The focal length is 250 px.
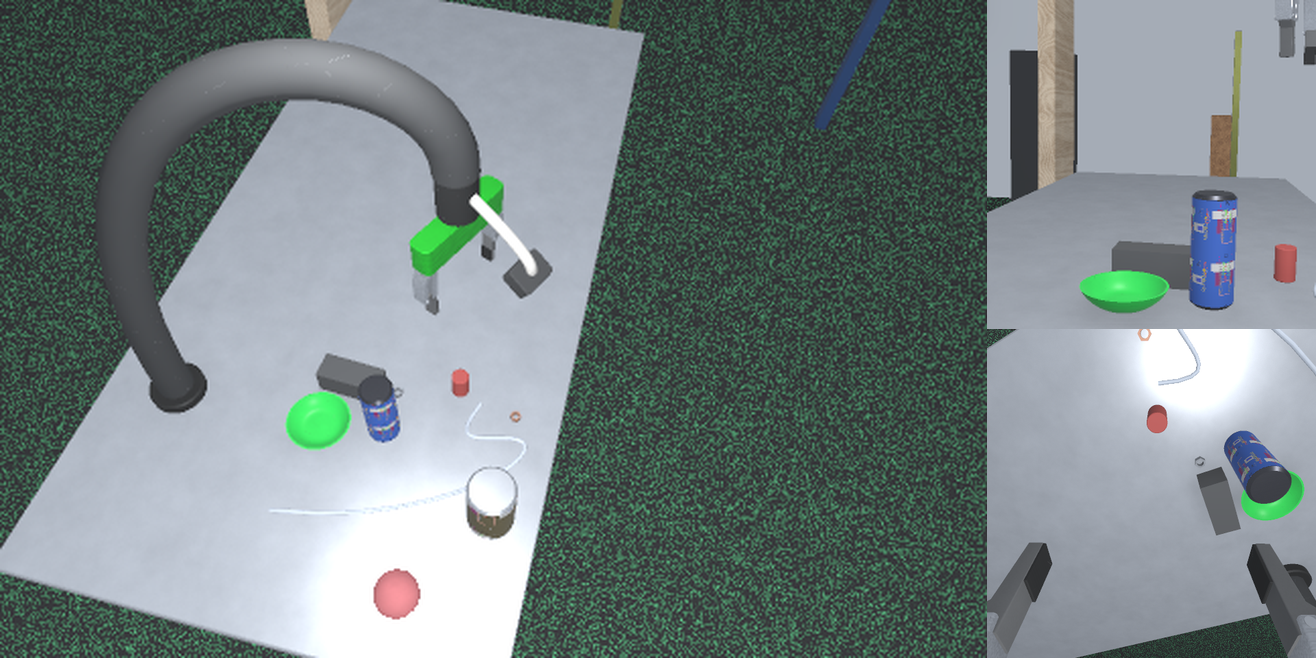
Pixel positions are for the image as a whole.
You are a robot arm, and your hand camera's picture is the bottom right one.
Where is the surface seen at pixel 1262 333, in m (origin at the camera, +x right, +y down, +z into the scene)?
(0.146, -0.210, 0.334)

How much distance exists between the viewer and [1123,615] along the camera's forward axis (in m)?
0.679

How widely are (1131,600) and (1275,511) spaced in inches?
15.97

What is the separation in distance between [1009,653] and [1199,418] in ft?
2.959

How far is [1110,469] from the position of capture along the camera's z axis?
0.446 metres

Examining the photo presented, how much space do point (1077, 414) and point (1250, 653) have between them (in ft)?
8.015

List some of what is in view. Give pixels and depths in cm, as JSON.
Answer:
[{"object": "nut", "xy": [1142, 338], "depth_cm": 33.3}, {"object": "cylinder", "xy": [1157, 419], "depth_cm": 35.1}, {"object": "bowl", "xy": [1277, 506], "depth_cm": 46.7}, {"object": "block", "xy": [1219, 500], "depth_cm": 41.9}, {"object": "can", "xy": [1256, 468], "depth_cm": 30.1}]

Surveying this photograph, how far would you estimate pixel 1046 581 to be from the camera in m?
0.612

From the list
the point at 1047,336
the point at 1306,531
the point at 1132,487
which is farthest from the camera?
the point at 1306,531

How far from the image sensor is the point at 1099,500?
1.580 feet

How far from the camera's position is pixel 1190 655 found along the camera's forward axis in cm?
216.9

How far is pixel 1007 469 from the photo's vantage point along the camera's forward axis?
45.1 cm

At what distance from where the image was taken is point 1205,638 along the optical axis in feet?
6.629

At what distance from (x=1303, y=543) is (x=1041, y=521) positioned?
0.539 m

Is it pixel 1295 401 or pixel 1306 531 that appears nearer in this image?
pixel 1295 401

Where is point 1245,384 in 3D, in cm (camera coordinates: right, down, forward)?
(13.5, -15.8, 36.7)

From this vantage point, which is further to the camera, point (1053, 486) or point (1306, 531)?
point (1306, 531)

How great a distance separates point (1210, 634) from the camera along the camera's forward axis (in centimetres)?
198.8
